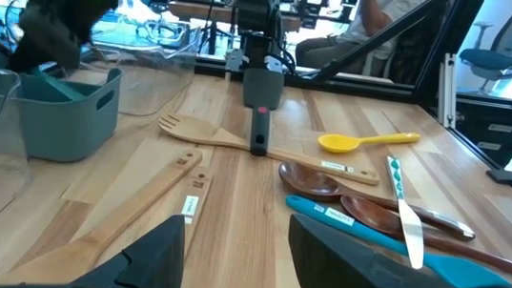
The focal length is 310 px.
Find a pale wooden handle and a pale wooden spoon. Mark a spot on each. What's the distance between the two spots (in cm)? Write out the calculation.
Pale wooden handle: pixel (365, 176), depth ~ 39.0 cm
Pale wooden spoon: pixel (187, 128), depth ~ 45.5 cm
Offset across the image ~ 24.1 cm
Depth offset = 45.5 - 39.0 = 6.5 cm
Distance = sqrt(offset across the image**2 + depth offset**2) = sqrt(24.1**2 + 6.5**2) = 25.0 cm
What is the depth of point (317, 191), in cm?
34.0
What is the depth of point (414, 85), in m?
0.671
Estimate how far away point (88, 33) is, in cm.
33.4
